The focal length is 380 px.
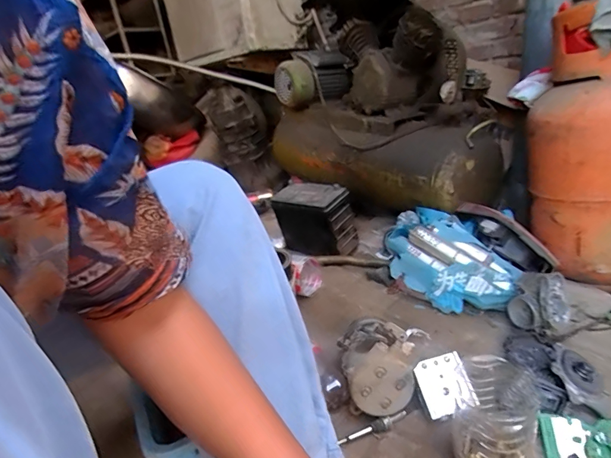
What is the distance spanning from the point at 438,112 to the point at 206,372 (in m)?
1.056

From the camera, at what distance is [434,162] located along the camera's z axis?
1030 millimetres

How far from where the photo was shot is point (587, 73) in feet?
2.513

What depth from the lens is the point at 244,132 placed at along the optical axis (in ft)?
5.986

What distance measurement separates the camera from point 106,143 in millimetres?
256

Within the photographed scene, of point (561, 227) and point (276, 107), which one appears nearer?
point (561, 227)

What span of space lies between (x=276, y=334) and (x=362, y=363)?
8.11 inches

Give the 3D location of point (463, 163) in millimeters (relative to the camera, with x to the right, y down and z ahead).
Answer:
(440, -182, 1002)

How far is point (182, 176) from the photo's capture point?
428 mm

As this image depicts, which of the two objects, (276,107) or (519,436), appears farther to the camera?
(276,107)

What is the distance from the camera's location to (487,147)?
1088mm

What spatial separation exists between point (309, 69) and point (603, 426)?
1.389m

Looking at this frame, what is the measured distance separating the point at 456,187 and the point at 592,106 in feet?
1.183

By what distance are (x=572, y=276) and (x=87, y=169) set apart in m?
1.006

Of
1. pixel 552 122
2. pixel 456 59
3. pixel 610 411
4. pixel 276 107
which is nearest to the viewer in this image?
pixel 610 411

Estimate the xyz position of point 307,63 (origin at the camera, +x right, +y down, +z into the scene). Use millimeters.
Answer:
(12, -646, 1474)

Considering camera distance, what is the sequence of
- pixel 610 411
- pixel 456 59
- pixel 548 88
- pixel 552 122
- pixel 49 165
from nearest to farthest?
pixel 49 165
pixel 610 411
pixel 552 122
pixel 548 88
pixel 456 59

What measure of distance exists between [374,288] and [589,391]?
539mm

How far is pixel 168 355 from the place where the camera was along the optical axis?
1.100ft

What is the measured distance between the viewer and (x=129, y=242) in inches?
11.89

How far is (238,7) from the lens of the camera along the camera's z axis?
1742 millimetres

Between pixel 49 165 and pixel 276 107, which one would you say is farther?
pixel 276 107

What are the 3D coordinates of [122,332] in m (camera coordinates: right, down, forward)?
(-0.151, 0.087, 0.333)
